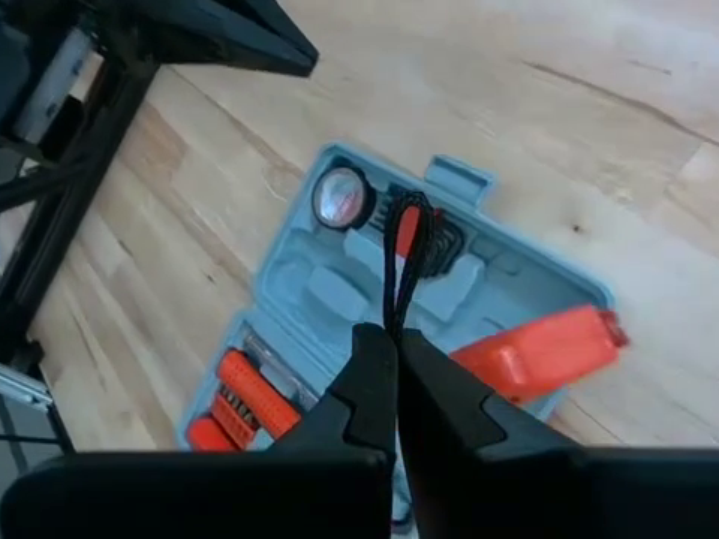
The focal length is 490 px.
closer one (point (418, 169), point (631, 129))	Point (631, 129).
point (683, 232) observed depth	22.7 cm.
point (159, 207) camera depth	45.0 cm.
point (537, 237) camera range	26.3 cm.
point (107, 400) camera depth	45.3 cm.
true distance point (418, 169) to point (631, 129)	11.8 cm.
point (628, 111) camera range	24.8 cm.
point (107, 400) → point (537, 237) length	40.9 cm.
